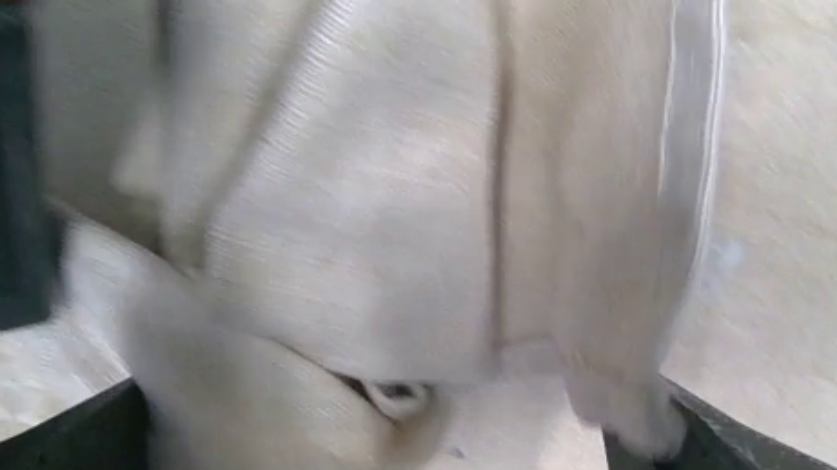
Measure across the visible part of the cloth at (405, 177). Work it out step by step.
Real size ~ 11.6 cm
Endpoints: (118, 177), (710, 177)
Size in the image = 710 - 118 = 592 px
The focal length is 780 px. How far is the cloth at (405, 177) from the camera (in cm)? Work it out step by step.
Distance = focal length * real size / size in the image = 780 * 11.6 / 592 = 15.3 cm
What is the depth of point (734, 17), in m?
0.146
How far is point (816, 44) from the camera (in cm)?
14.9
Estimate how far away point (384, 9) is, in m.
0.141
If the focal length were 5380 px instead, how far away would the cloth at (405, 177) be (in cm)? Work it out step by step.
Distance = focal length * real size / size in the image = 5380 * 11.6 / 592 = 105.4 cm
